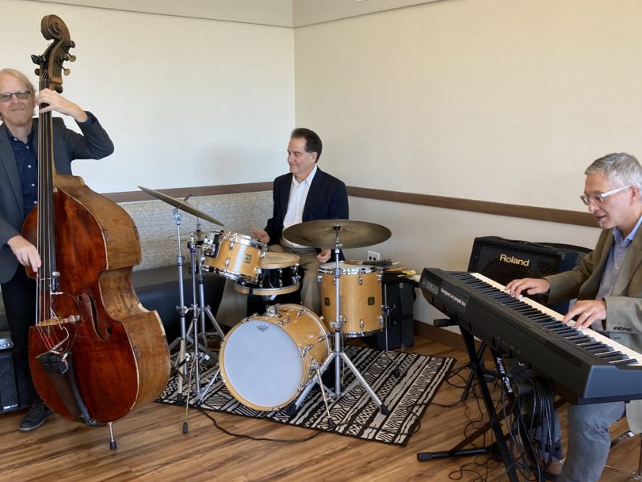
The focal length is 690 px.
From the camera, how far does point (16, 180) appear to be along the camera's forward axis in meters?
3.04

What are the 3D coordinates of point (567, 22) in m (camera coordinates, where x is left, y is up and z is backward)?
(-1.26, 1.11, -3.53)

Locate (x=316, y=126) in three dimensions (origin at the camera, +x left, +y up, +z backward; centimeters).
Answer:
(3, 86, -521)

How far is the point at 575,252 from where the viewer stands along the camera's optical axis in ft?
10.5

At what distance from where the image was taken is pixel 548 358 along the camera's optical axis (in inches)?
76.2

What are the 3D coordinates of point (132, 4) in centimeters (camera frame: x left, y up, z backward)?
(121, 152, -448)

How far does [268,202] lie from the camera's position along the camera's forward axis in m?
5.18

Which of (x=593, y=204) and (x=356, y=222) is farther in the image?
(x=356, y=222)

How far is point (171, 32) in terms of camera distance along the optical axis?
185 inches

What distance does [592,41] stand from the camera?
135 inches

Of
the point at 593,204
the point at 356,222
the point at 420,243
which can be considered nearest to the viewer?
the point at 593,204

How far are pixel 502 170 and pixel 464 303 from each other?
69.0 inches

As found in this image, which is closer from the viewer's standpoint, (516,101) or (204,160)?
(516,101)

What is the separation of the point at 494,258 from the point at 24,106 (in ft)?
7.67

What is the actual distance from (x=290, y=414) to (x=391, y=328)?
1177 mm

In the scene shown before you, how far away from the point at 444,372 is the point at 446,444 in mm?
897

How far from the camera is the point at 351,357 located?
420 centimetres

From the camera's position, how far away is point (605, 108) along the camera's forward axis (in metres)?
3.41

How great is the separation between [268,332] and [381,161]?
1.91 meters

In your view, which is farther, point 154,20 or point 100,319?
point 154,20

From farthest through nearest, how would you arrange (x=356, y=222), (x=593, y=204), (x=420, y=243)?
1. (x=420, y=243)
2. (x=356, y=222)
3. (x=593, y=204)

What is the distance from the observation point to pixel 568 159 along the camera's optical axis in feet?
11.8

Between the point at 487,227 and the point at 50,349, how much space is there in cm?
250
